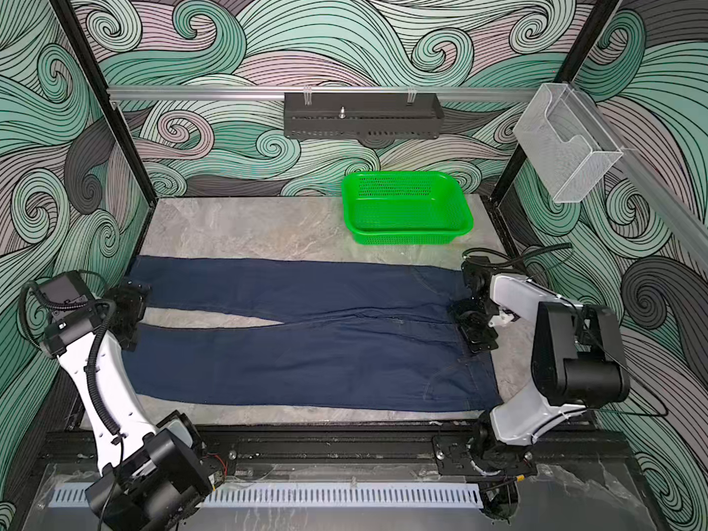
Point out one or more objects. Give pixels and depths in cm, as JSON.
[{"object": "green plastic laundry basket", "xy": [379, 208], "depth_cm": 122.0}]
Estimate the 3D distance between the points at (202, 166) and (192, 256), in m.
0.303
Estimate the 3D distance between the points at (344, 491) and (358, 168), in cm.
88.6
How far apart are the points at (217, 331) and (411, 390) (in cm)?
48.8
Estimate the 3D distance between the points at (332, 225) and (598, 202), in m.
0.690
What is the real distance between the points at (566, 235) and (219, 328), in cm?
94.7
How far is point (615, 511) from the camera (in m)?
0.693
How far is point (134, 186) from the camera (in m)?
1.182
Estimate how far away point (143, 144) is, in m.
1.125
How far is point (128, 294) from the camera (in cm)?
66.9
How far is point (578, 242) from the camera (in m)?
0.921
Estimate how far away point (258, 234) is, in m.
1.154
